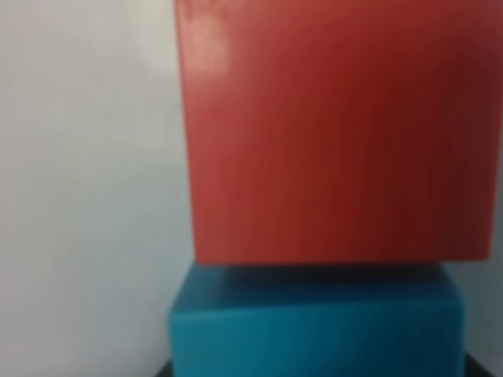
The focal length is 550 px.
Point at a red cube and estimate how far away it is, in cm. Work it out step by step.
Location: (343, 113)
Opposite edges: (186, 129), (500, 129)
Span in the image = 500 − 186 = 314 px
True span ≈ 4.4 cm
Depth = focal length × true span ÷ span in the image = 550 × 4.4 ÷ 314 = 7.7 cm
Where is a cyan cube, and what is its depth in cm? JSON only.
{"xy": [283, 350], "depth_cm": 8.6}
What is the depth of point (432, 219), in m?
0.081
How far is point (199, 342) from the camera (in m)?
0.085
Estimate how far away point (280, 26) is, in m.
0.073
